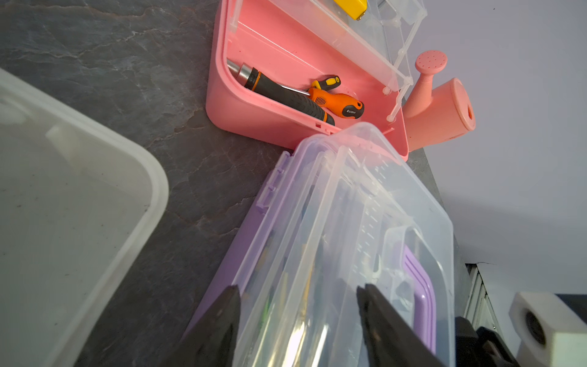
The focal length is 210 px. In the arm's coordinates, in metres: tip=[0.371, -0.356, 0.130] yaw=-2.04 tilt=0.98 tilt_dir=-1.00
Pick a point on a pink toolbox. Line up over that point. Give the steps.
Pink toolbox: pixel (254, 121)
Spot straight below the gripper: (221, 279)
Gap right in the image ≈ 0.002 m
Gap up in the image ≈ 0.123 m
Image right, in the arm's axes = (cos(yaw), sin(yaw)) = (cos(-2.04), sin(-2.04)) = (-0.452, -0.892)
Image up, in the arm's axes = (-sin(yaw), cos(yaw)) = (0.892, -0.452)
Move = gap right * image right + gap up * image up = 0.002 * (-0.452, -0.892) + 0.123 * (0.892, -0.452) = (0.109, -0.057) m
New position = tip + move = (0.371, -0.356) + (0.109, -0.057) = (0.480, -0.413) m
Distance to move = sqrt(0.109^2 + (-0.057)^2) = 0.123 m
Lined up before moving (within 0.02 m)? 0.123 >= 0.02, so no
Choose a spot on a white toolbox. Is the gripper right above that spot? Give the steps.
White toolbox: pixel (80, 207)
Spot straight below the gripper: (221, 279)
Gap right in the image ≈ -0.097 m
Gap up in the image ≈ 0.046 m
Image right, in the arm's axes = (cos(yaw), sin(yaw)) = (cos(-2.04), sin(-2.04)) = (-0.452, -0.892)
Image up, in the arm's axes = (-sin(yaw), cos(yaw)) = (0.892, -0.452)
Move = gap right * image right + gap up * image up = -0.097 * (-0.452, -0.892) + 0.046 * (0.892, -0.452) = (0.085, 0.066) m
New position = tip + move = (0.371, -0.356) + (0.085, 0.066) = (0.456, -0.290) m
Distance to move = sqrt(0.085^2 + 0.066^2) = 0.108 m
Lined up (within 0.02 m)? 0.108 >= 0.02, so no
